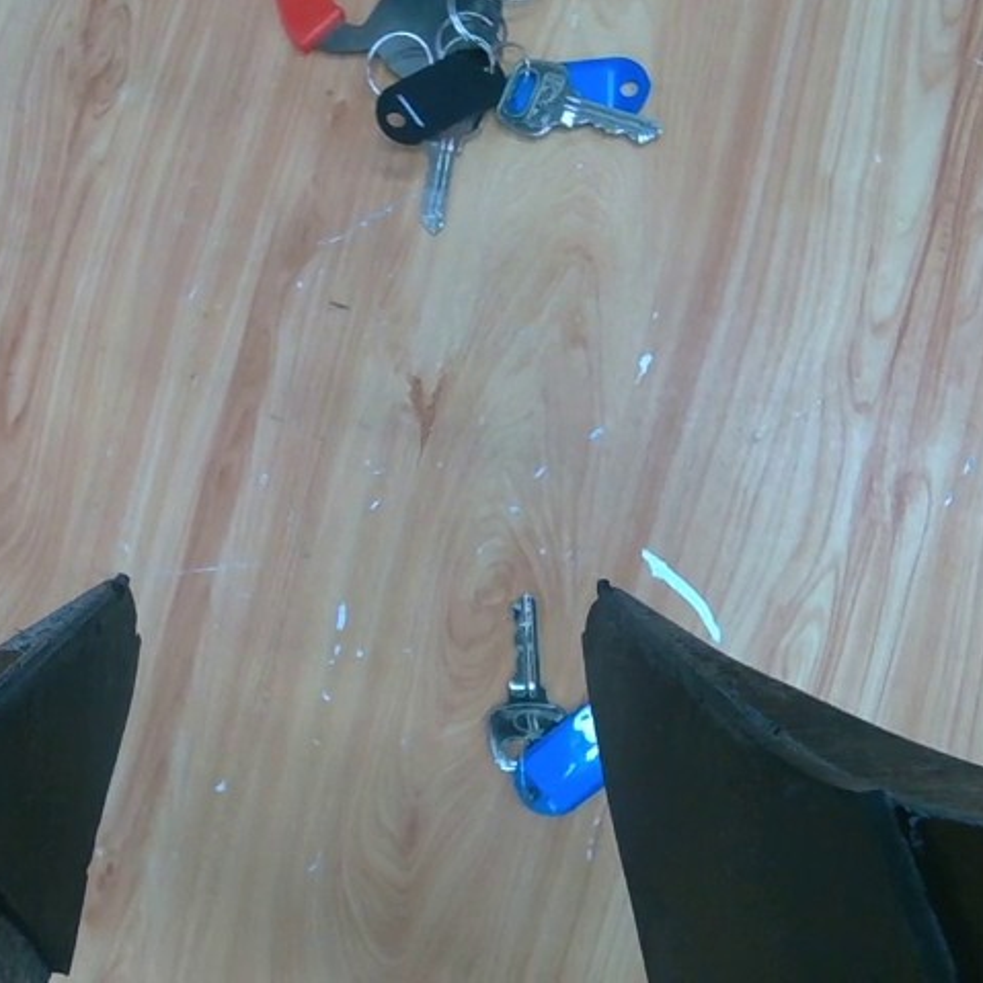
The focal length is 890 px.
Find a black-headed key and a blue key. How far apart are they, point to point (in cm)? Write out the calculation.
Black-headed key: at (452, 91), depth ≈ 28.8 cm
Blue key: at (561, 778), depth ≈ 26.1 cm
Gap across the image ≈ 21.8 cm
Depth gap = 28.8 - 26.1 = 2.7 cm
Straight-line distance = sqrt(gap across the image^2 + depth gap^2) = sqrt(21.8^2 + 2.7^2) = 22.0 cm
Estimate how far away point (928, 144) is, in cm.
26.3
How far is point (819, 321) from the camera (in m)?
0.265
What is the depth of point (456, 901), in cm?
27.2
